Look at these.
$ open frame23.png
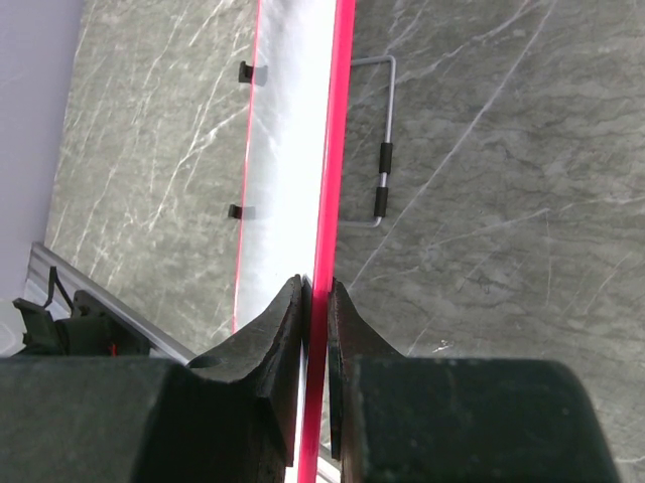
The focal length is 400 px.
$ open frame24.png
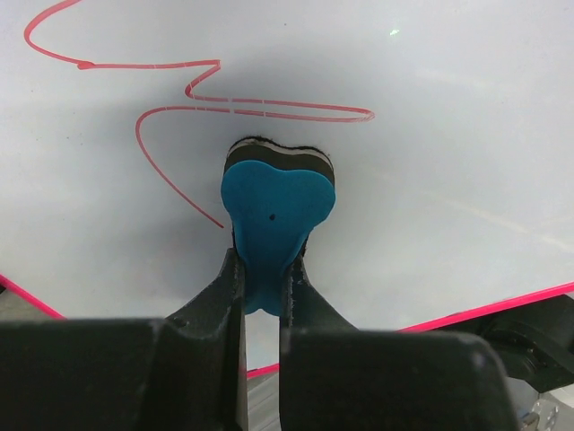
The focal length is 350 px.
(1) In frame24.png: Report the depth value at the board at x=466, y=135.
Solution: I'd estimate 11.9 centimetres.
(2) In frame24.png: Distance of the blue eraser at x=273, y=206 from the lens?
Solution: Looks like 11.0 centimetres.
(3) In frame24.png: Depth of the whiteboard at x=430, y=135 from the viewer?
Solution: 11.9 centimetres, roughly.
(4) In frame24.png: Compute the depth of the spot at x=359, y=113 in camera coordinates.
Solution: Estimated at 11.5 centimetres.
